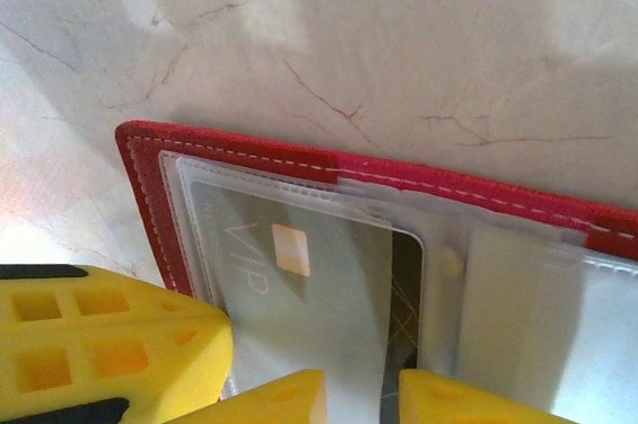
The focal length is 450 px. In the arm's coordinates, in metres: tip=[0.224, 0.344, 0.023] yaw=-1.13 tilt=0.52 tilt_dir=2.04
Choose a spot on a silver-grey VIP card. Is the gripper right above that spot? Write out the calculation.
Silver-grey VIP card: pixel (302, 274)
Spot straight below the gripper: (375, 375)
Error right in the image ≈ -0.016 m
Error up in the image ≈ 0.022 m
Image right, in the arm's axes = (cos(yaw), sin(yaw)) = (cos(-1.13), sin(-1.13)) = (0.427, -0.904)
Image up, in the arm's axes = (-sin(yaw), cos(yaw)) = (0.904, 0.427)
Move = error right * image right + error up * image up = -0.016 * (0.427, -0.904) + 0.022 * (0.904, 0.427) = (0.013, 0.024) m
New position = tip + move = (0.224, 0.344) + (0.013, 0.024) = (0.237, 0.368) m
Distance to move = sqrt(0.013^2 + 0.024^2) = 0.027 m
Lined up (within 0.02 m)? 0.027 >= 0.02, so no
